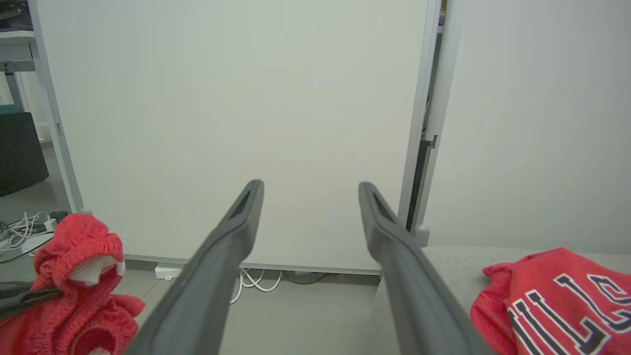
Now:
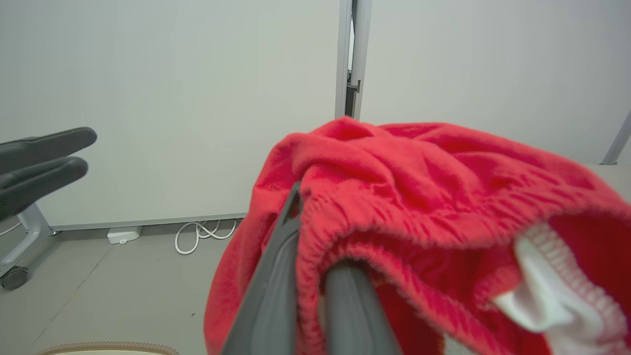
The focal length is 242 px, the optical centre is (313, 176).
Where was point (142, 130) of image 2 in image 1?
[206, 171]
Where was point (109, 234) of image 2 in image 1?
[157, 269]
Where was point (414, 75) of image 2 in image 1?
[501, 132]
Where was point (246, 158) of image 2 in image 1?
[302, 207]
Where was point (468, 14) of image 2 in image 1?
[568, 68]
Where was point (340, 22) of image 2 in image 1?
[419, 75]
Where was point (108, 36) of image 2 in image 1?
[190, 81]
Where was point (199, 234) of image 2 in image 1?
[243, 282]
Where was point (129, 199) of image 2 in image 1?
[182, 236]
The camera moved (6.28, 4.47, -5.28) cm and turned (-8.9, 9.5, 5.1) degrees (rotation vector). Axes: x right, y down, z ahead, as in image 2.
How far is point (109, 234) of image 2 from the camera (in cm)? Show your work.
Same point in image 1: (157, 269)
Lens distortion: small
With the camera's turn undone = (157, 269) rotated by (8.9, -9.5, -5.1) degrees = (112, 253)
Parallax in y = 253 − 234 = 19 px
Pixels from centre = 253 − 176 = 77 px
Depth = (focal length × move down − pixels from centre × move ahead) / parallax = (242 × 4.47 − 77 × (-5.28)) / 19 = (1081.74 − (-406.56)) / 19 = 1488.3 / 19 = 78.3 cm
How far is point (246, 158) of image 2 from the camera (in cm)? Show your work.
Same point in image 1: (302, 207)
Lens distortion: small
With the camera's turn undone = (302, 207) rotated by (8.9, -9.5, -5.1) degrees = (263, 172)
Parallax in x = 263 − 246 = 17 px
Pixels from centre = 263 − 313 = -50 px
Depth = (focal length × move right − pixels from centre × move ahead) / parallax = (242 × 6.28 − (-50) × (-5.28)) / 17 = (1519.76 − 264) / 17 = 1255.76 / 17 = 73.9 cm
